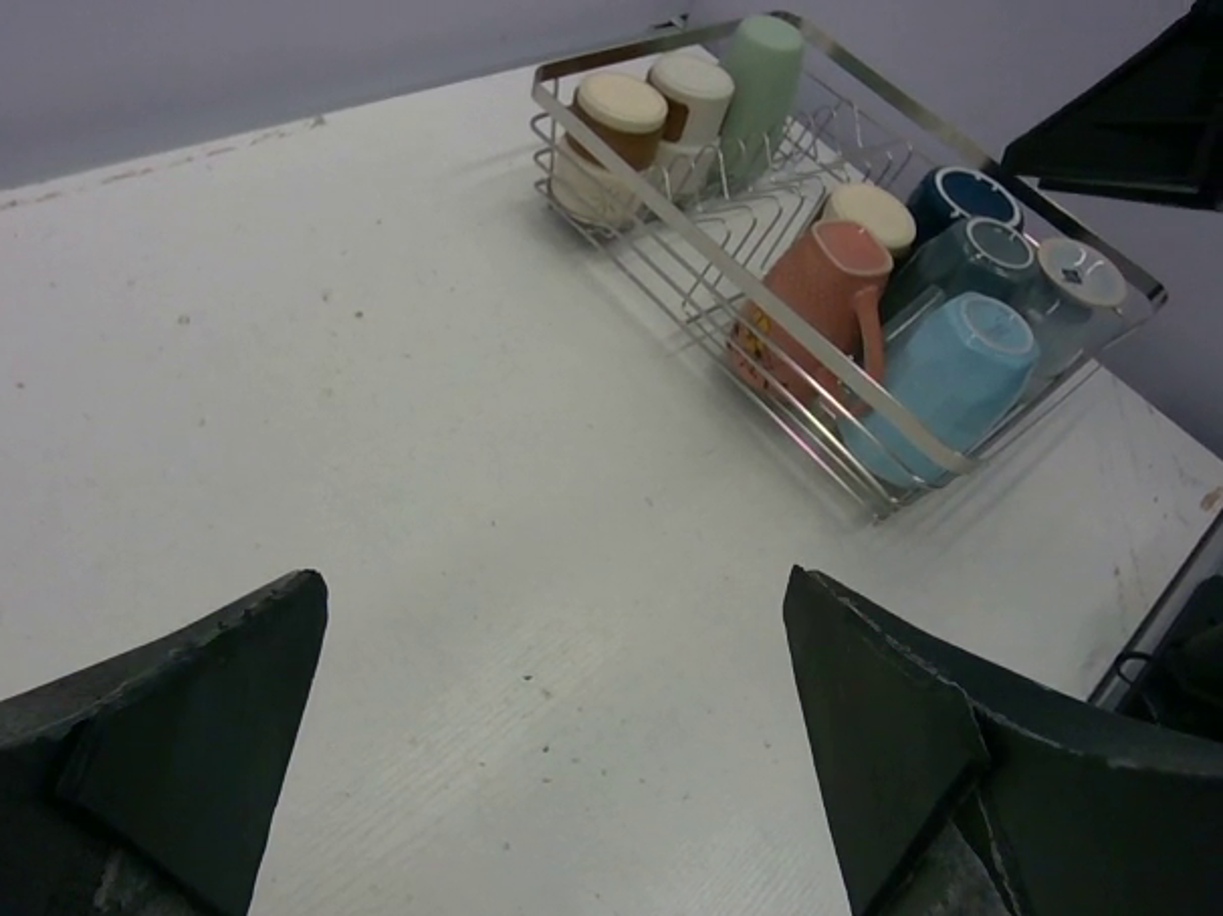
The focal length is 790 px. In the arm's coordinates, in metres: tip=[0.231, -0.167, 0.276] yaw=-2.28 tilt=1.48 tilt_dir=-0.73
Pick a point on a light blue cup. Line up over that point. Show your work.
Light blue cup: pixel (961, 368)
Going straight down, the gripper lands at: (444, 882)
Error right in the picture ≈ 0.258 m
Error up in the picture ≈ 0.253 m
Picture right, in the arm's axes = (cos(yaw), sin(yaw)) = (cos(-2.28), sin(-2.28)) = (-0.651, -0.759)
Picture up, in the arm's axes = (-sin(yaw), cos(yaw)) = (0.759, -0.651)
Move = error right × picture right + error up × picture up = 0.258 × (-0.651, -0.759) + 0.253 × (0.759, -0.651) = (0.024, -0.361) m
Goal = tip + move = (0.231, -0.167) + (0.024, -0.361) = (0.255, -0.528) m
Length of the move = √(0.024² + (-0.361)²) = 0.362 m
Lined up already (within 0.02 m)? 0.362 ≥ 0.02, so no
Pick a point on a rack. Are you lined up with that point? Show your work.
Rack: pixel (701, 277)
Going straight down, the gripper lands at: (444, 882)
Error right in the picture ≈ 0.132 m
Error up in the picture ≈ 0.367 m
Picture right, in the arm's axes = (cos(yaw), sin(yaw)) = (cos(-2.28), sin(-2.28)) = (-0.651, -0.759)
Picture up, in the arm's axes = (-sin(yaw), cos(yaw)) = (0.759, -0.651)
Move = error right × picture right + error up × picture up = 0.132 × (-0.651, -0.759) + 0.367 × (0.759, -0.651) = (0.193, -0.339) m
Goal = tip + move = (0.231, -0.167) + (0.193, -0.339) = (0.424, -0.506) m
Length of the move = √(0.193² + (-0.339)²) = 0.390 m
Lined up (within 0.02 m)? 0.390 ≥ 0.02, so no
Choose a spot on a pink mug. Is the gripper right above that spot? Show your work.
Pink mug: pixel (830, 277)
Going straight down, the gripper lands at: (444, 882)
Error right in the picture ≈ 0.189 m
Error up in the picture ≈ 0.315 m
Picture right, in the arm's axes = (cos(yaw), sin(yaw)) = (cos(-2.28), sin(-2.28)) = (-0.651, -0.759)
Picture up, in the arm's axes = (-sin(yaw), cos(yaw)) = (0.759, -0.651)
Move = error right × picture right + error up × picture up = 0.189 × (-0.651, -0.759) + 0.315 × (0.759, -0.651) = (0.116, -0.349) m
Goal = tip + move = (0.231, -0.167) + (0.116, -0.349) = (0.347, -0.516) m
Length of the move = √(0.116² + (-0.349)²) = 0.368 m
Lined up (within 0.02 m)? 0.368 ≥ 0.02, so no
